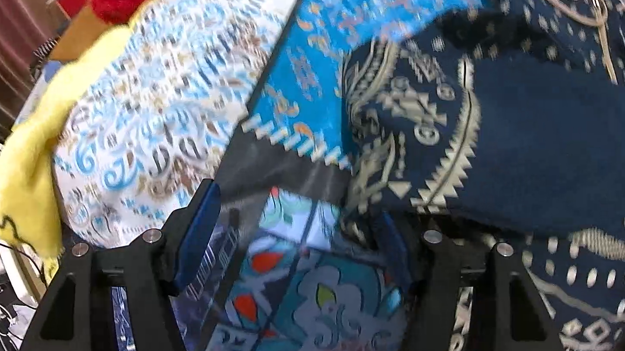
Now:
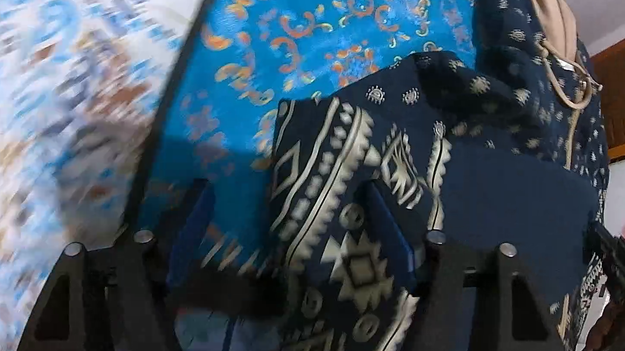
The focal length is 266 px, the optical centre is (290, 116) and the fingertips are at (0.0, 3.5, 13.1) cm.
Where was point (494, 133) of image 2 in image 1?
[512, 53]
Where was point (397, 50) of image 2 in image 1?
[422, 21]
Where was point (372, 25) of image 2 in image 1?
[402, 9]
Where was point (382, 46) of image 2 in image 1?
[411, 20]
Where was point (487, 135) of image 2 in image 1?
[507, 54]
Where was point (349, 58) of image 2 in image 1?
[390, 30]
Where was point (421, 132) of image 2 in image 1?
[447, 60]
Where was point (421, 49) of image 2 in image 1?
[439, 15]
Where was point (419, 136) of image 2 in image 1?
[448, 64]
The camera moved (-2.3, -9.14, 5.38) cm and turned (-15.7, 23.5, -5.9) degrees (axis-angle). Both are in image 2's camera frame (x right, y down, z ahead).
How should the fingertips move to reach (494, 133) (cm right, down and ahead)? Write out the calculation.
Same point in image 1: (512, 53)
Lens distortion: too large to triangulate
Depth ≈ 13.6 cm
Right of the camera ≈ 13.3 cm
Down from the camera ≈ 1.2 cm
Offset = (right, down, depth) − fingertips = (13.3, 1.2, 13.6) − (0.0, 3.5, 13.1) = (13.3, -2.3, 0.5) cm
If I closed now, would that point be between the fingertips? no
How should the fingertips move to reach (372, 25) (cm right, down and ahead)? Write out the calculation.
Same point in image 1: (402, 9)
Lens distortion: too large to triangulate
Depth ≈ 14.6 cm
Right of the camera ≈ 4.9 cm
Down from the camera ≈ -5.4 cm
Offset = (right, down, depth) − fingertips = (4.9, -5.4, 14.6) − (0.0, 3.5, 13.1) = (4.9, -8.9, 1.5) cm
If I closed now, would that point be between the fingertips? no
